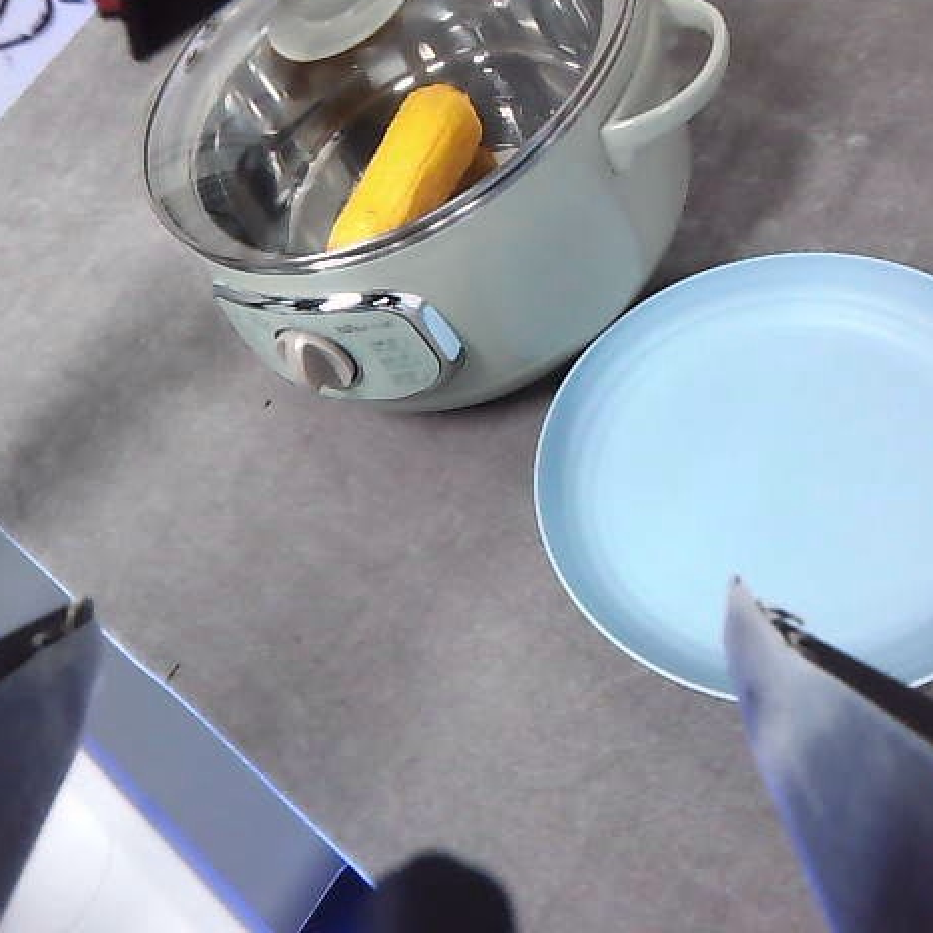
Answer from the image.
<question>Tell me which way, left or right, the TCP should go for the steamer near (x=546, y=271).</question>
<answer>Right.</answer>
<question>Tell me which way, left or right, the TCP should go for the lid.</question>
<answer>Right.</answer>
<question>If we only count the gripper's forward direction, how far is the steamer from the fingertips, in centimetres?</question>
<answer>26.6 centimetres.</answer>
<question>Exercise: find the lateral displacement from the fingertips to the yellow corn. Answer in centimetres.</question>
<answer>Left: 0.7 centimetres.</answer>
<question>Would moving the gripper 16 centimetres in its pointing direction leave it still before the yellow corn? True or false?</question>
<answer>True.</answer>
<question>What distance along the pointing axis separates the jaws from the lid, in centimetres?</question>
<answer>40.2 centimetres.</answer>
